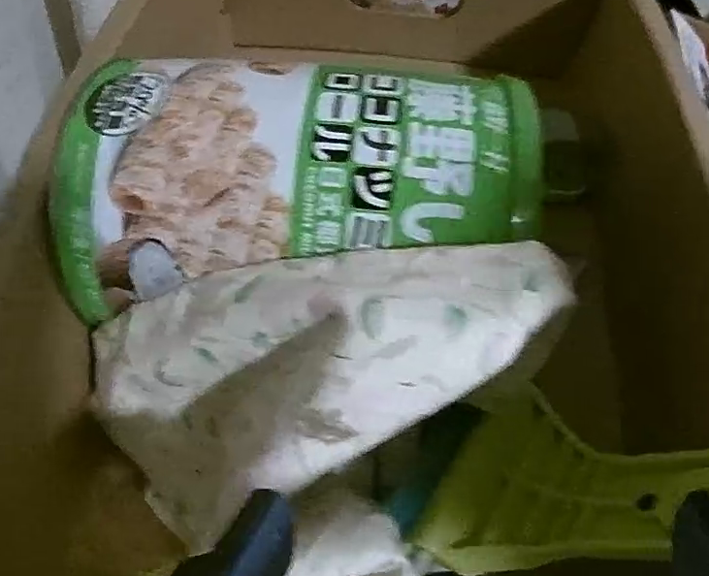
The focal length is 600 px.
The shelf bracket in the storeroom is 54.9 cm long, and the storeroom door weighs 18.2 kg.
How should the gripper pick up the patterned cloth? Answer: Pinch a raised fold of the fabric and lift it slowly so it doesn't snag on the other items.
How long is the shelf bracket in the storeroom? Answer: 54.9 cm
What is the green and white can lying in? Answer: A cardboard box
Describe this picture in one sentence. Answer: An open cardboard box holds a green and white snack can, a pale patterned cloth and a yellow-green plastic item, with dark gripper tips at the bottom edge.
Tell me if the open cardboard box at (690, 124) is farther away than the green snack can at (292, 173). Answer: Yep
